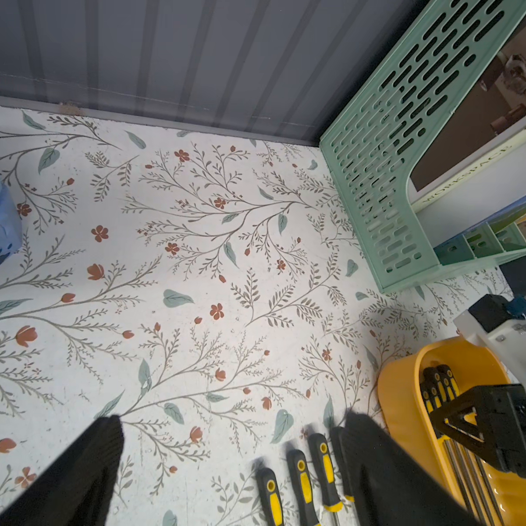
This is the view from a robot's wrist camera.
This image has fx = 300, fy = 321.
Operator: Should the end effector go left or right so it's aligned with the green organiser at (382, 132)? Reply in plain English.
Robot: Right, I think.
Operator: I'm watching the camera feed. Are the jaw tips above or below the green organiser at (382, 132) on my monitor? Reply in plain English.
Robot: In the picture, the jaw tips are below the green organiser at (382, 132).
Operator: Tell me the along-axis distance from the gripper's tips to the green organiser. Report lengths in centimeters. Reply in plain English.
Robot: Something like 35.1 centimetres.
